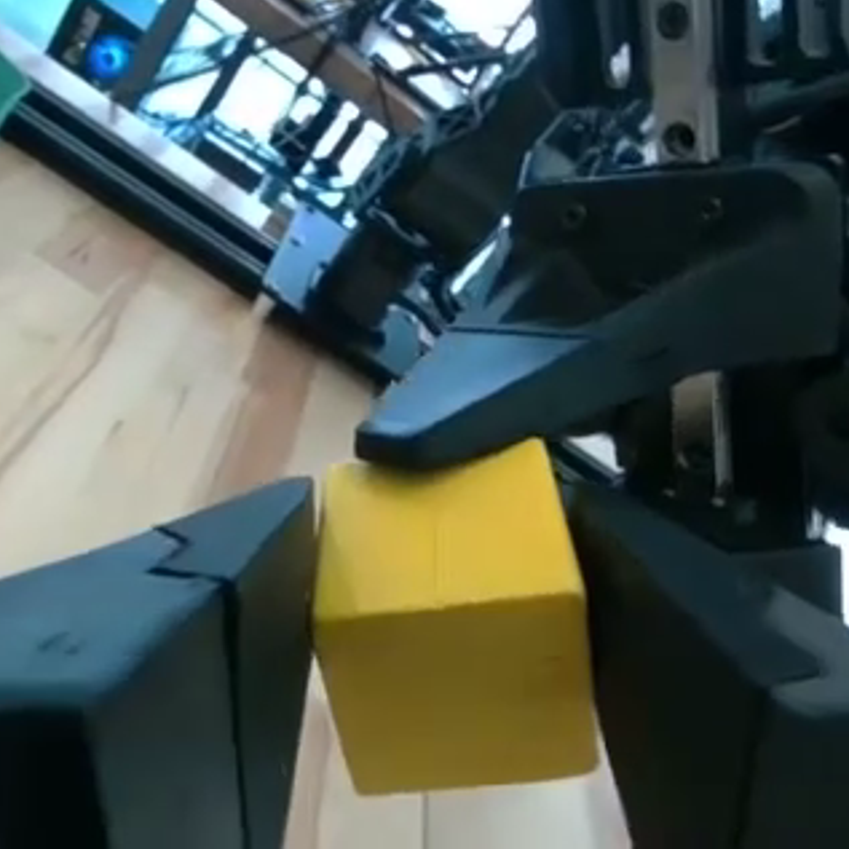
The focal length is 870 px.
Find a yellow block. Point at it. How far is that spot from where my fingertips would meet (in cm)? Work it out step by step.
Where the fingertips would meet: at (437, 527), depth: about 11.0 cm
Yellow block: at (453, 606), depth: about 9.0 cm
Forward = object depth - fingertip depth = 9.0 - 11.0 = -2.0 cm
Right of the fingertips: about 0.0 cm
Down from the fingertips: about 0.5 cm
Distance = sqrt(forward^2 + right^2 + down^2) = sqrt((-2.0)^2 + 0.0^2 + 0.5^2) = 2.1 cm
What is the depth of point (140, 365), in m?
0.446
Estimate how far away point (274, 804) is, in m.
0.077
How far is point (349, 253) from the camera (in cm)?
58.3
